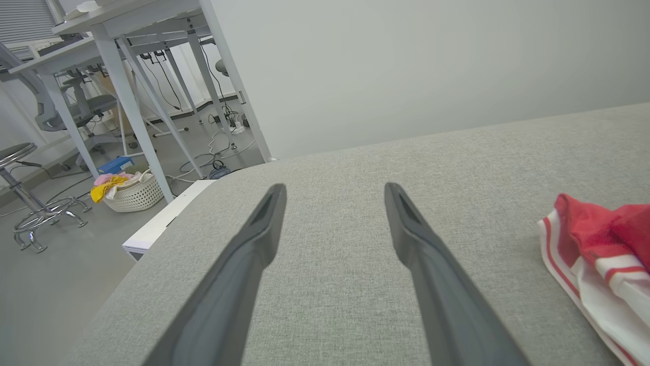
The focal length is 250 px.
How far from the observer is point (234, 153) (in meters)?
1.611

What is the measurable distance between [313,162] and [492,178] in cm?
26.4

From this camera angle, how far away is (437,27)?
523 millimetres

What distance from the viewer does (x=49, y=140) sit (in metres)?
2.314

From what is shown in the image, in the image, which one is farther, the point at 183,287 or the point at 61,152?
the point at 61,152

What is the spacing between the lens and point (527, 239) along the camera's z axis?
207 mm

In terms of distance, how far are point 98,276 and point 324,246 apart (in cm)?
116.1

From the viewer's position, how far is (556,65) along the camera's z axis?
1.730 feet

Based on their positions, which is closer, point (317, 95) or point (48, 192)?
point (317, 95)

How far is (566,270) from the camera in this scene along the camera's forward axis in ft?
0.572

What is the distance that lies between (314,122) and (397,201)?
61.9 cm

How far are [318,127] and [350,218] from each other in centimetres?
45.7

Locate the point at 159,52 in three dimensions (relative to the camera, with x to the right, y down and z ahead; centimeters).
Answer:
(-143.8, -107.1, 211.1)

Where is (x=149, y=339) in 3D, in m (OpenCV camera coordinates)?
(-0.167, 0.157, 0.226)

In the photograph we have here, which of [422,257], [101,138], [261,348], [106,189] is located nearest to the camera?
[422,257]

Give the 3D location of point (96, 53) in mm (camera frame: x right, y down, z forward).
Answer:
(-1037, -551, 1076)

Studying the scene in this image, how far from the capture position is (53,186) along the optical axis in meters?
2.035

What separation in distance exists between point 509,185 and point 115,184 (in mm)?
1506

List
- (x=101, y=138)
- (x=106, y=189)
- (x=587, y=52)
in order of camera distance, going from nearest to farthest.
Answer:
(x=587, y=52)
(x=106, y=189)
(x=101, y=138)

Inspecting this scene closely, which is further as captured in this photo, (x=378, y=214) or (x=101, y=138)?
(x=101, y=138)

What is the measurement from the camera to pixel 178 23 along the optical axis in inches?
44.51

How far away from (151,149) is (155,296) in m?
0.926

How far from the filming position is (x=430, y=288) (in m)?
0.069
